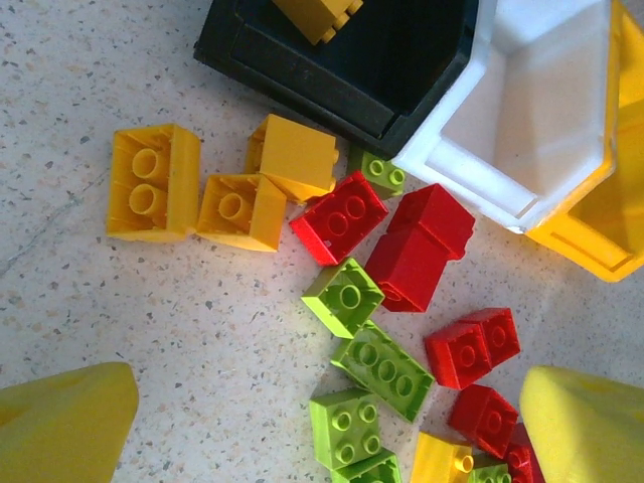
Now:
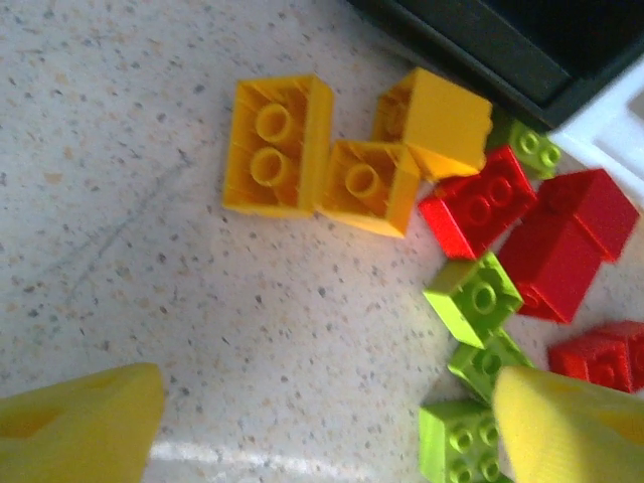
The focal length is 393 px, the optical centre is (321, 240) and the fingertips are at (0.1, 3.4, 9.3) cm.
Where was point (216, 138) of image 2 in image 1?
[102, 180]
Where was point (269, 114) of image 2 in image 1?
[141, 156]
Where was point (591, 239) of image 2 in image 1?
[435, 241]
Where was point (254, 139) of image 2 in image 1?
[131, 177]
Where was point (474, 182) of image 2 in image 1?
[329, 201]
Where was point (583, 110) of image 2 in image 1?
[412, 139]
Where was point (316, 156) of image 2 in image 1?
[183, 187]
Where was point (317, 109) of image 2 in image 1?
[180, 149]
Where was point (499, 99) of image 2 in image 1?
[345, 134]
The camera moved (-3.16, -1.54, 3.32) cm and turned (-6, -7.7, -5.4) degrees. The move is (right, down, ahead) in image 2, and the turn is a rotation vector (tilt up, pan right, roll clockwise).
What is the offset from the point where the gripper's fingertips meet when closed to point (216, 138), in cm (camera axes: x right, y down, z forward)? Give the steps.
In image 1: (102, 180)
Lens distortion: small
Corrected for the turn = (102, 180) rotated by (6, 7.7, 5.4) degrees = (171, 125)
Parallax in x = 171 - 216 = -45 px
Pixels from centre = 171 - 321 = -150 px
Depth = (focal length * move right - pixels from centre * move ahead) / parallax = (393 * (-3.16) - (-150) * 3.32) / (-45) = (-1241.88 - (-498)) / (-45) = -743.88 / (-45) = 16.5 cm
Right of the camera = (x - centre x) * depth / focal length = (216 - 321) * 16.5 / 393 = -4.4 cm
Down from the camera = (y - centre y) * depth / focal length = (138 - 240) * 16.5 / 393 = -4.3 cm
From the fingertips = (right, down, depth) - fingertips = (-4.4, -4.3, 16.5) - (0.1, 3.4, 9.3) = (-4.5, -7.7, 7.2) cm
Between the fingers? no
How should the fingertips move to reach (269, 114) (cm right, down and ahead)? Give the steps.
In image 1: (141, 156)
Lens distortion: small
Corrected for the turn = (141, 156) rotated by (6, 7.7, 5.4) degrees = (207, 103)
Parallax in x = 207 - 269 = -62 px
Pixels from centre = 207 - 321 = -114 px
Depth = (focal length * move right - pixels from centre * move ahead) / parallax = (393 * (-3.16) - (-114) * 3.32) / (-62) = (-1241.88 - (-378.48)) / (-62) = -863.4 / (-62) = 13.9 cm
Right of the camera = (x - centre x) * depth / focal length = (269 - 321) * 13.9 / 393 = -1.8 cm
Down from the camera = (y - centre y) * depth / focal length = (114 - 240) * 13.9 / 393 = -4.5 cm
From the fingertips = (right, down, depth) - fingertips = (-1.8, -4.5, 13.9) - (0.1, 3.4, 9.3) = (-1.9, -7.9, 4.6) cm
Between the fingers? no
